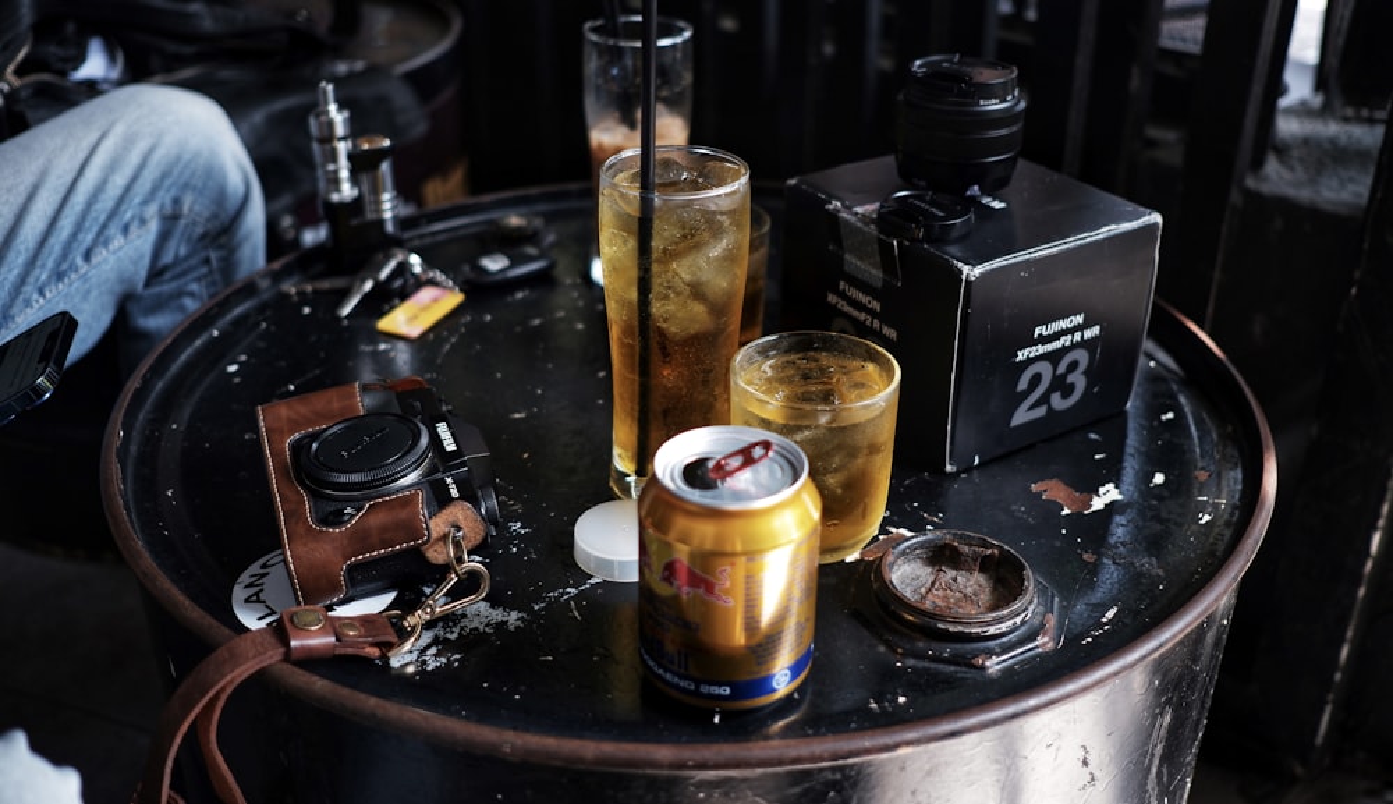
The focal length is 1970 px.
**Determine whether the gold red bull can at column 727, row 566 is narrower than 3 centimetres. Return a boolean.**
False

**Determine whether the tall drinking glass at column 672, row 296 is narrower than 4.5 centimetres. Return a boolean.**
False

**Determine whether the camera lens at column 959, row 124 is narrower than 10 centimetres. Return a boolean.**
True

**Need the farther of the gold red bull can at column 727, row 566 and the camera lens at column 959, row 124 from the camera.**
The camera lens

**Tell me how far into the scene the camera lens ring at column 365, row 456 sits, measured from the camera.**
0.820 metres

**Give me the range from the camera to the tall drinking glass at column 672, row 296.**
0.813 metres

